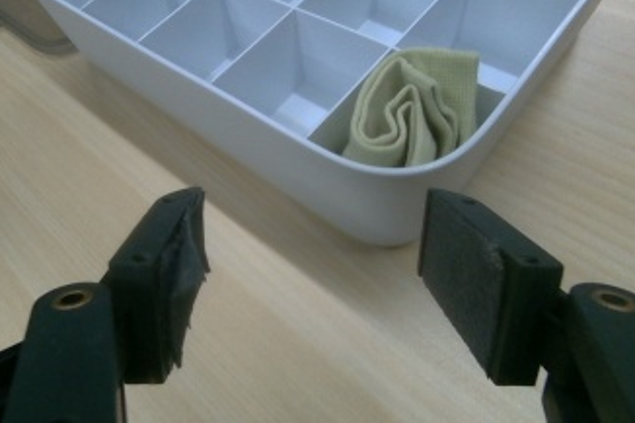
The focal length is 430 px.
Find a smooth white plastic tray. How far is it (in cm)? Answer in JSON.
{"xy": [207, 18], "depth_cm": 26.8}
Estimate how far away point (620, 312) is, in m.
0.06
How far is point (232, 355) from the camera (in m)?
0.20
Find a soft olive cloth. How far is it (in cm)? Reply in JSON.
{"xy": [413, 117], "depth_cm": 16.7}
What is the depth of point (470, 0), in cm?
24.3
